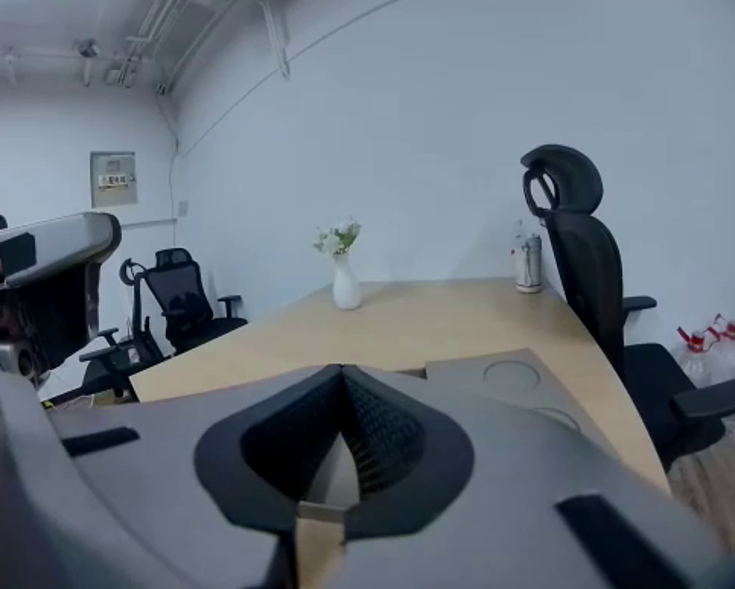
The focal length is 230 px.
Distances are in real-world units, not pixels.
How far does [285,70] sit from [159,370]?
163.6cm

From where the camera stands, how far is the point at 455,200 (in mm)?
860

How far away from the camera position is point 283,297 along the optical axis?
1.530m

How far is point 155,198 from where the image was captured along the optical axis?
1.663 m

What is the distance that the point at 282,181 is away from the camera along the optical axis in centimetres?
122.0

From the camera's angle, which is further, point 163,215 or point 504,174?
point 163,215

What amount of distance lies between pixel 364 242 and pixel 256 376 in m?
0.814

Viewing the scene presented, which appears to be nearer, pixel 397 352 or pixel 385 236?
pixel 397 352

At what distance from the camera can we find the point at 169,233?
6.182ft

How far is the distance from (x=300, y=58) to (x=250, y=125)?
583mm

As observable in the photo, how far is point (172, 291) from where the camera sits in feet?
4.958

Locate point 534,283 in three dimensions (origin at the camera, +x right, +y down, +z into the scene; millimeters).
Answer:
(530, -17, 649)

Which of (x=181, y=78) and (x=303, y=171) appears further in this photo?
(x=181, y=78)

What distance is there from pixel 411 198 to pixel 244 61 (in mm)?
1690

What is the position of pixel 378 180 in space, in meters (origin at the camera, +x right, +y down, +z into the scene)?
(0.057, -0.525, 0.971)

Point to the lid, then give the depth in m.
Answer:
[516,381], 0.295 m

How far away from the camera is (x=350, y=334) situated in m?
0.646

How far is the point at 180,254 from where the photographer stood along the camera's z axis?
5.293ft
